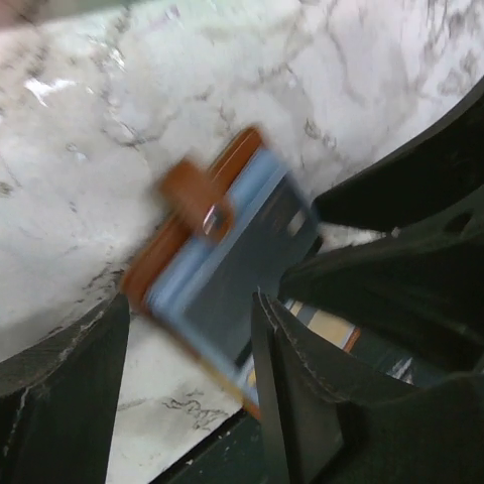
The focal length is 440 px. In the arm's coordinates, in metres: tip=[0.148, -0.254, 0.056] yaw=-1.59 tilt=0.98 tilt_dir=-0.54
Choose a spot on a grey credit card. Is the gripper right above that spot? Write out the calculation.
Grey credit card: at (204, 287)
Spot straight below the gripper: (139, 287)
Offset right in the picture ≈ 0.026 m
Offset up in the picture ≈ -0.002 m
Picture right, in the arm's axes = (cos(yaw), sin(yaw)) = (cos(-1.59), sin(-1.59)) = (-0.019, -1.000)
Picture up, in the arm's axes = (-sin(yaw), cos(yaw)) = (1.000, -0.019)
Move = offset right * picture right + offset up * picture up = 0.026 * (-0.019, -1.000) + (-0.002) * (1.000, -0.019) = (-0.002, -0.026) m
Target = tip + move = (0.148, -0.254) + (-0.002, -0.026) = (0.146, -0.280) m
Length of the move = sqrt((-0.002)^2 + (-0.026)^2) = 0.026 m
Lined up (within 0.02 m)? 0.026 >= 0.02, so no
